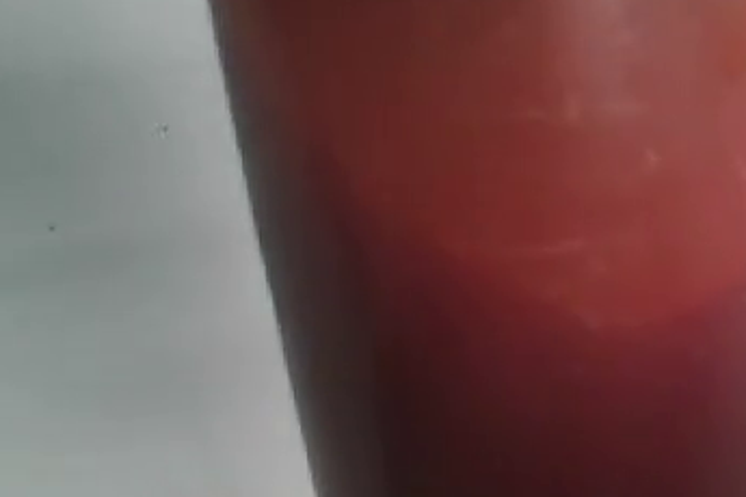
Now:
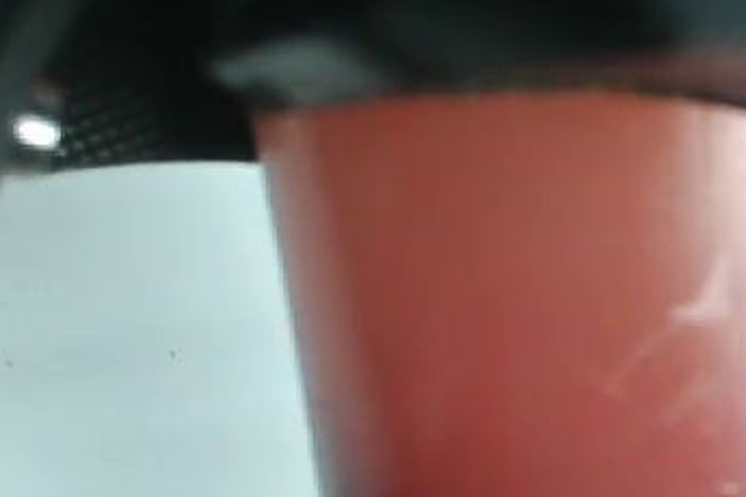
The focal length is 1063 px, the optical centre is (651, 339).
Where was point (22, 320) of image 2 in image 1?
out of view
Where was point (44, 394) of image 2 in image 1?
out of view
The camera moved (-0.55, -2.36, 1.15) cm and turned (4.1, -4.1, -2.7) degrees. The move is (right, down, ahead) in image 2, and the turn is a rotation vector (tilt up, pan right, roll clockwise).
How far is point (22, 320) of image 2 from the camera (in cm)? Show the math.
Same point in image 1: out of view, so can't triangulate
Estimated depth ≈ 32.7 cm
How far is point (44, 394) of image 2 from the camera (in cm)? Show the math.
Same point in image 1: out of view, so can't triangulate
Estimated depth ≈ 31.8 cm
